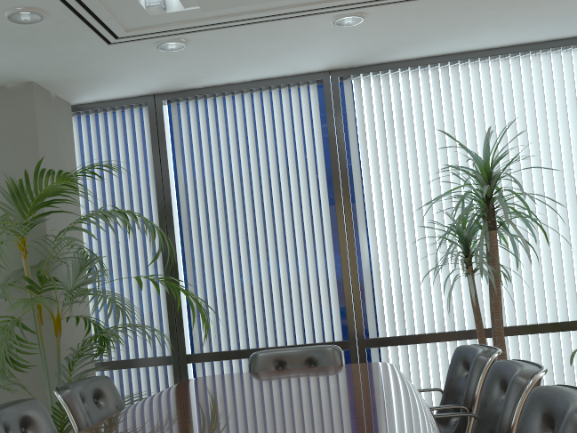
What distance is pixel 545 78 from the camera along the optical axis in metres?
6.62

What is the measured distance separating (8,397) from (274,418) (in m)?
3.46

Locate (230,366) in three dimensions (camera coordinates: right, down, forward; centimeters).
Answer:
(-50, 130, 672)

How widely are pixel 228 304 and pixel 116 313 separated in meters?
2.15

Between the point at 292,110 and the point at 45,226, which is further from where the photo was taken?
the point at 292,110

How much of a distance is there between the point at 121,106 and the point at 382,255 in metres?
2.60

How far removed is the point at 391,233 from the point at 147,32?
266 centimetres

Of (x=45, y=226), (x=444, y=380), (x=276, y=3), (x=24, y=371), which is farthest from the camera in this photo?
(x=444, y=380)

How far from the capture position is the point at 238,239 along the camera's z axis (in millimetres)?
6795

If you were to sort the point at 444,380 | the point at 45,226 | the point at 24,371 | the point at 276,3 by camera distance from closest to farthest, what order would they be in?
the point at 276,3 < the point at 24,371 < the point at 45,226 < the point at 444,380

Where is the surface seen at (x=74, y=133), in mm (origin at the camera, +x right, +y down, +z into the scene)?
(-1914, -737, 6982)

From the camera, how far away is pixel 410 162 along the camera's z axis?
6681 millimetres

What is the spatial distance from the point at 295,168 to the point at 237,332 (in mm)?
1499

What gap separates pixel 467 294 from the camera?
257 inches

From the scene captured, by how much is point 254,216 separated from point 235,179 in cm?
36

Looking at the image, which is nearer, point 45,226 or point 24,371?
point 24,371

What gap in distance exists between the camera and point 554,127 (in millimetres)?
6568

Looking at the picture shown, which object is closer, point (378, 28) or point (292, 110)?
point (378, 28)

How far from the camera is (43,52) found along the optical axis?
5.39m

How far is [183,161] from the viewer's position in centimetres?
689

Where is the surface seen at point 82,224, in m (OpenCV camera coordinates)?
(-1.84, 0.07, 6.92)

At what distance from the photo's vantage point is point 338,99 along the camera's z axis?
262 inches

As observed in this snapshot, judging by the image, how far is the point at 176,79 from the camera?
644 cm
